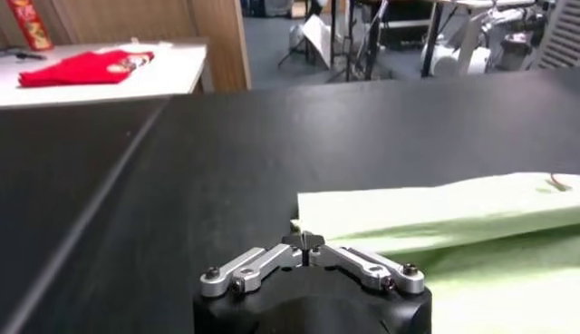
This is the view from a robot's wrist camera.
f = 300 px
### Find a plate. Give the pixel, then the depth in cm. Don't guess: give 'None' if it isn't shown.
None

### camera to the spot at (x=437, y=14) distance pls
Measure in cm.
214 centimeters

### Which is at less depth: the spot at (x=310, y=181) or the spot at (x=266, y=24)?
the spot at (x=310, y=181)

